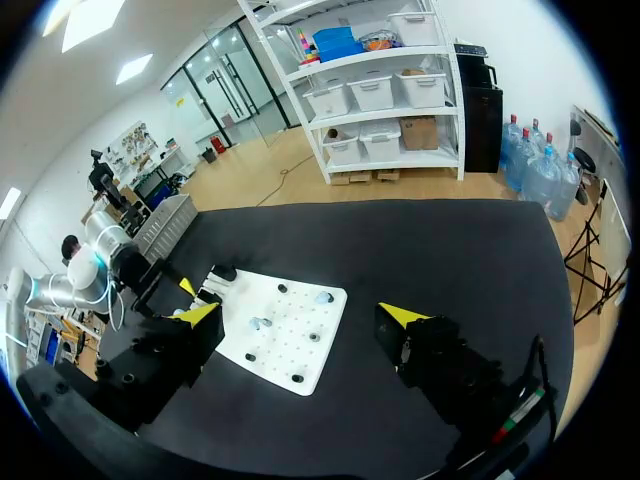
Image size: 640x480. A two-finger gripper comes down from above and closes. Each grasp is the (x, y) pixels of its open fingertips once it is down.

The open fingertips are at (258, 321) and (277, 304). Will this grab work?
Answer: No

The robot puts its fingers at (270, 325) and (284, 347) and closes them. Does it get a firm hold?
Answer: No

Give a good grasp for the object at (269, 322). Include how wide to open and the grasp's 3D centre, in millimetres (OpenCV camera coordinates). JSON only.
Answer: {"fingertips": [[245, 335], [282, 314]], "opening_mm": 68, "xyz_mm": [-65, 137, 288]}

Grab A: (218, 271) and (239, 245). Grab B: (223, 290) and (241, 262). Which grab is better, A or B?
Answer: B

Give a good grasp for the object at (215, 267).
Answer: [[220, 290], [243, 261]]

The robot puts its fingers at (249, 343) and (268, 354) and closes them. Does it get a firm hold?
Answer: No

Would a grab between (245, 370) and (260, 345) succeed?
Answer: Yes

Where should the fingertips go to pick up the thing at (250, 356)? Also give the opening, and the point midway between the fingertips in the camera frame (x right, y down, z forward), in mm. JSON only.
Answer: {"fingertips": [[247, 366], [258, 349]], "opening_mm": 32, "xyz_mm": [-79, 180, 260]}

